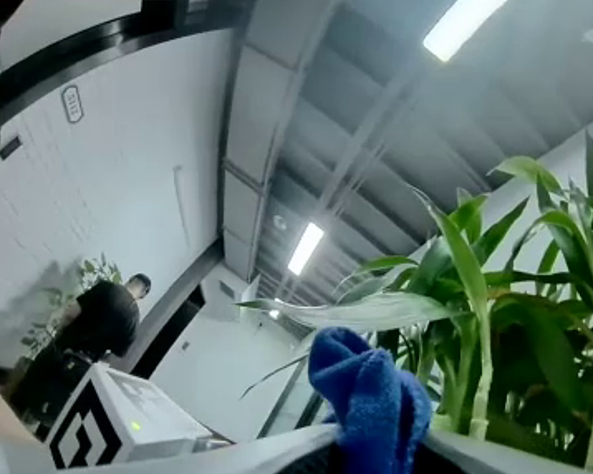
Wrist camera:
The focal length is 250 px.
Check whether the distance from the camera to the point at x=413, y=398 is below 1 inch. No.
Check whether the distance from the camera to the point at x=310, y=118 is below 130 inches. Yes.
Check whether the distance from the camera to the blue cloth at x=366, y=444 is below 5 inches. Yes.
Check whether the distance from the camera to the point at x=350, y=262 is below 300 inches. Yes.
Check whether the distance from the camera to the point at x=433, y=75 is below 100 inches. Yes.
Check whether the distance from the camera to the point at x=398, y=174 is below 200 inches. Yes.
